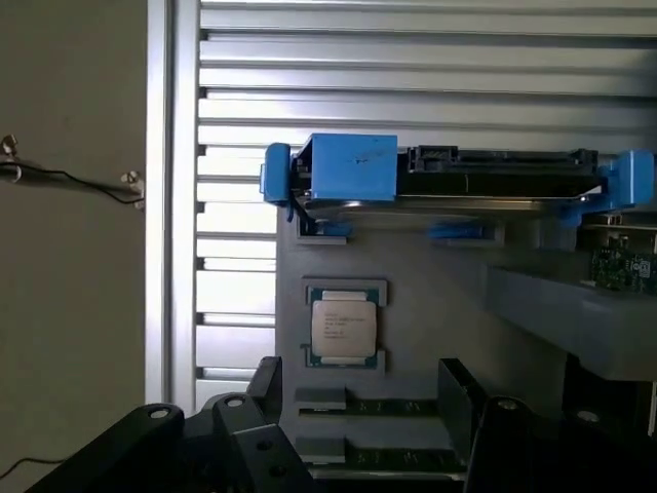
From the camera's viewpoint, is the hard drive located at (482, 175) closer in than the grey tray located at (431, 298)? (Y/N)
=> Y.
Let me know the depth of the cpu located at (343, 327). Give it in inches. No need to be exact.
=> 10 inches.
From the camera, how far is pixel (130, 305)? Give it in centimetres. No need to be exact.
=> 112 centimetres.
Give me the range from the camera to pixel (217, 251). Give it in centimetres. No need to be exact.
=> 28 centimetres.
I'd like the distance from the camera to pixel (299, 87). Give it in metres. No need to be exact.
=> 0.28 metres.
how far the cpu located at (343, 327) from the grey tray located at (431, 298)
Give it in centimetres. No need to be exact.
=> 6 centimetres.
